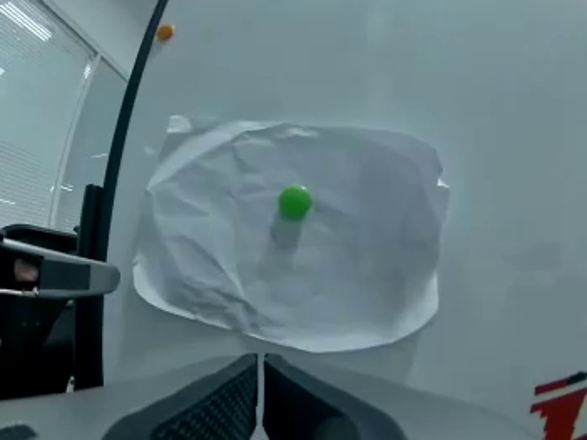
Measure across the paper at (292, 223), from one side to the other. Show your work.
Physical size ≈ 21.0 cm
Edge pixels: (280, 344), (302, 126)
Apparent size = √((302 - 280)² + (344 - 126)²) = 219 px
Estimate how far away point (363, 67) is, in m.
0.240
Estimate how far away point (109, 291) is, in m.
0.194
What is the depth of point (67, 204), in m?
1.291
